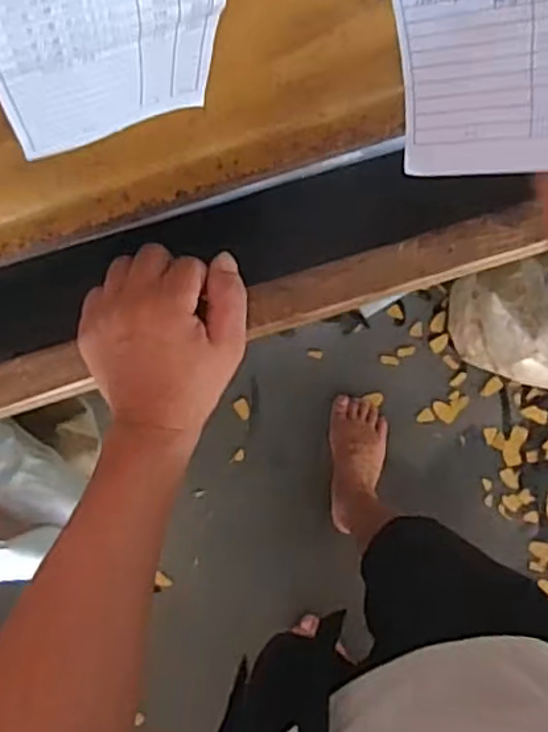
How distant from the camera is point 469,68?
1.096 ft

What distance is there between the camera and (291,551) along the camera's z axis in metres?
1.395

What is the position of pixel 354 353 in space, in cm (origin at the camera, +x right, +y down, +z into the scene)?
(15.2, -2.6, 140.6)

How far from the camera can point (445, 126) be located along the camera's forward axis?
34.6cm

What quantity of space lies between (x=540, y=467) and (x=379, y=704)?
0.906 meters

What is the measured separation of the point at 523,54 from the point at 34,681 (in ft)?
1.229

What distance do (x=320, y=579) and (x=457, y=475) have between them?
1.028 ft

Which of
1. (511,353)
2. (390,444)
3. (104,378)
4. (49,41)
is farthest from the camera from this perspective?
(390,444)

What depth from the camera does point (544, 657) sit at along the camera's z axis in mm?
623

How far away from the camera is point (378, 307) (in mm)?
1408

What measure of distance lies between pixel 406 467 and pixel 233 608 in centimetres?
40.7

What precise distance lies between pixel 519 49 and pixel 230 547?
120.9 cm

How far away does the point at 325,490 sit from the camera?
1.395 meters

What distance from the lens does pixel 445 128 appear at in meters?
0.346

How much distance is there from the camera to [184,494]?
4.702 feet

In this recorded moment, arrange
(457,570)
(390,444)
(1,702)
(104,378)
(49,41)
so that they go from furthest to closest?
(390,444), (457,570), (104,378), (1,702), (49,41)

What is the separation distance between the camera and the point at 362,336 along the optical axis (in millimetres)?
1409

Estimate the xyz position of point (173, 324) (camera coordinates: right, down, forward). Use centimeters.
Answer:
(-6.2, -2.6, 45.9)

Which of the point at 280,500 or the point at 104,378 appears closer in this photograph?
the point at 104,378

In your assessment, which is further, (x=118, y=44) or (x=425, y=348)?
(x=425, y=348)

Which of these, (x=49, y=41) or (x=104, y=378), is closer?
(x=49, y=41)

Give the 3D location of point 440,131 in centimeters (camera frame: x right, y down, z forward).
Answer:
(8.0, -11.2, 34.8)

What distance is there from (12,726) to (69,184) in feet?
0.952
